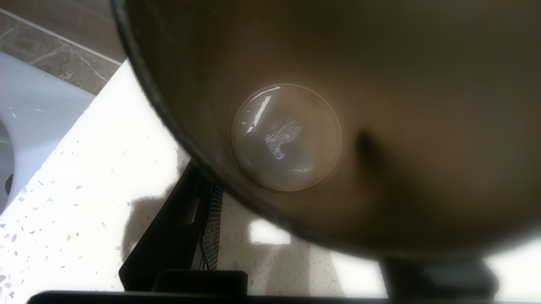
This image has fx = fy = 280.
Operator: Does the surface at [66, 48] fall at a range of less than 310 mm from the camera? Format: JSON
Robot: {"answer": false}
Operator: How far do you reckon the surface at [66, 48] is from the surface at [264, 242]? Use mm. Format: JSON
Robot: {"answer_mm": 529}
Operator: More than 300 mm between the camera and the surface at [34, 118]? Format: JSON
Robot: {"answer": true}
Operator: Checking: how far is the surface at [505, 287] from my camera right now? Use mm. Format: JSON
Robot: {"answer_mm": 174}
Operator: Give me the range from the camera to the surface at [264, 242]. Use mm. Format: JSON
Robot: {"answer_mm": 168}
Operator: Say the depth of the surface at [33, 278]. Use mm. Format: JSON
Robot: {"answer_mm": 150}
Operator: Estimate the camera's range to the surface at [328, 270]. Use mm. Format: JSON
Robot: {"answer_mm": 166}
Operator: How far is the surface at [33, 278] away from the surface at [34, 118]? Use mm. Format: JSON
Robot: {"answer_mm": 374}
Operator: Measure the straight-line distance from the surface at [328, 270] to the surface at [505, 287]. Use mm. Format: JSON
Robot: {"answer_mm": 115}
